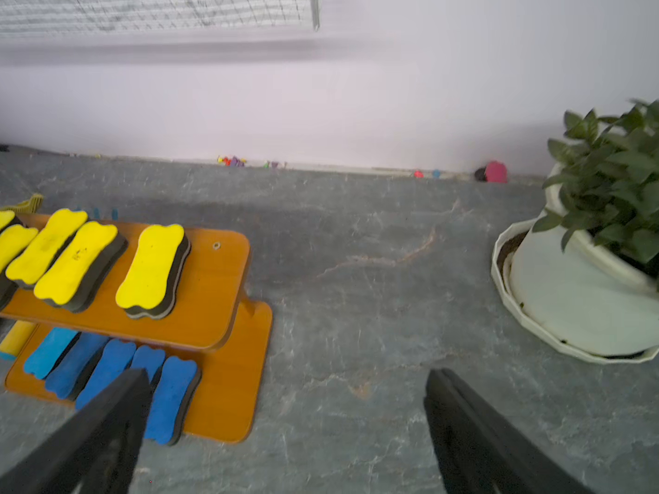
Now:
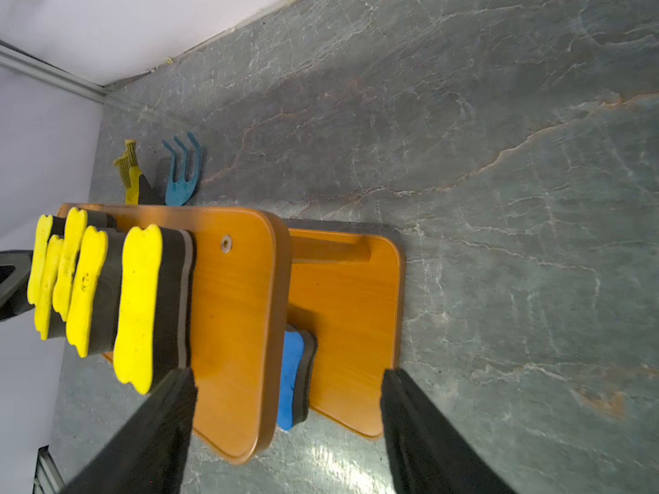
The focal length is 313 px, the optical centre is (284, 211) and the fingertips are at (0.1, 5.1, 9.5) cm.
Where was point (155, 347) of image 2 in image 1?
[167, 285]
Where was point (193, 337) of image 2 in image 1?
[179, 289]
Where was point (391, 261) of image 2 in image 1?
[266, 317]
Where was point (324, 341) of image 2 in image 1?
[208, 373]
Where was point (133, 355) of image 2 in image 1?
[143, 288]
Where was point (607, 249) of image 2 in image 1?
[363, 316]
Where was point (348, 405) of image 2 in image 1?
[217, 421]
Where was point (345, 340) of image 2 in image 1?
[225, 371]
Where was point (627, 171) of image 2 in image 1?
[369, 285]
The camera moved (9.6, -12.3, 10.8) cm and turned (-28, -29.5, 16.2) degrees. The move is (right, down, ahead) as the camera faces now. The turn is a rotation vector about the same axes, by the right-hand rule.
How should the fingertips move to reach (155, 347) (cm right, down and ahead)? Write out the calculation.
Same point in image 1: (167, 285)
Lens distortion: small
Without the rotation = (167, 285) rotated by (28, 29.5, -16.2) degrees = (337, 133)
Parallax in y = 133 - 347 = -214 px
Pixels from centre = 133 - 211 = -78 px
Depth = (focal length * move down - pixels from centre * move ahead) / parallax = (313 * (-12.3) - (-78) * 10.8) / (-214) = (-3849.9 - (-842.4)) / (-214) = -3007.5 / (-214) = 14.1 cm
Right of the camera ≈ -5.8 cm
Down from the camera ≈ 5.7 cm
From the fingertips = (right, down, depth) - fingertips = (-5.8, 5.7, 14.1) - (0.1, 5.1, 9.5) = (-5.9, 0.6, 4.6) cm
Between the fingers? no
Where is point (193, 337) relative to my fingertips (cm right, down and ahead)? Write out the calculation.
Same point in image 1: (179, 289)
Lens distortion: small
Without the rotation = (179, 289) rotated by (28, 29.5, -16.2) degrees = (349, 134)
Parallax in y = 134 - 337 = -203 px
Pixels from centre = 134 - 211 = -77 px
Depth = (focal length * move down - pixels from centre * move ahead) / parallax = (313 * (-12.3) - (-77) * 10.8) / (-203) = (-3849.9 - (-831.6)) / (-203) = -3018.3 / (-203) = 14.9 cm
Right of the camera ≈ -4.3 cm
Down from the camera ≈ 5.6 cm
From the fingertips = (right, down, depth) - fingertips = (-4.3, 5.6, 14.9) - (0.1, 5.1, 9.5) = (-4.4, 0.5, 5.4) cm
Between the fingers? no
